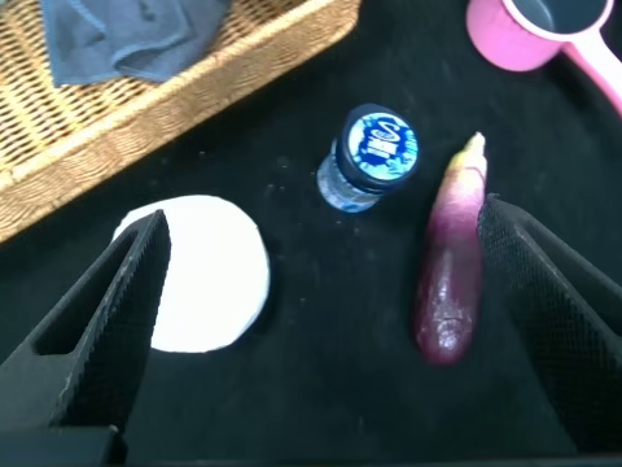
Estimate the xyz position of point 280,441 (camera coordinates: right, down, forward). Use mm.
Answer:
(-21, 139, 279)

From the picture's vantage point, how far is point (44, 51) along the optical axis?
285 mm

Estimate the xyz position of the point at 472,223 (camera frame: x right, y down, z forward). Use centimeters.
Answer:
(10.7, -0.6, 28.4)

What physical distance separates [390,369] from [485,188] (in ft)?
0.505

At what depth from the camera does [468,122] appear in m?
0.333

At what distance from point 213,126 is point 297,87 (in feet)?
0.231

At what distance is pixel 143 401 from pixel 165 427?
0.88 inches

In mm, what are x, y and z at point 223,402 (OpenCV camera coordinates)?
(-59, 114, 278)

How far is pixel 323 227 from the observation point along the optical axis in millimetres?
305

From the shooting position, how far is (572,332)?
86mm

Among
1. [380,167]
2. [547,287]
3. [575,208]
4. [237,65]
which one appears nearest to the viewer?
[547,287]

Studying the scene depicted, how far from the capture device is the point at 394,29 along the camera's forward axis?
1.098 ft

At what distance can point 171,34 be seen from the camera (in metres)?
0.278

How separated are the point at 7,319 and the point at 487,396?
1.101 feet

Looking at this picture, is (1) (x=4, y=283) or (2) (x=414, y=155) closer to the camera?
(2) (x=414, y=155)

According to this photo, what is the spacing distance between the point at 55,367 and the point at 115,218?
0.237 m

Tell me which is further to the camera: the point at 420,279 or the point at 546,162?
the point at 546,162

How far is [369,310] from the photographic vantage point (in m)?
0.301

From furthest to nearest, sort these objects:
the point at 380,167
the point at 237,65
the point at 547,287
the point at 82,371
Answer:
the point at 237,65 → the point at 380,167 → the point at 547,287 → the point at 82,371

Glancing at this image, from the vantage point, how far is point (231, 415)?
0.910 ft

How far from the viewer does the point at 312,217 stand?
30.5 centimetres

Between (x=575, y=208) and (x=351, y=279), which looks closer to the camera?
(x=351, y=279)

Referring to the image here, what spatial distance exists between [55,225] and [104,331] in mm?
243
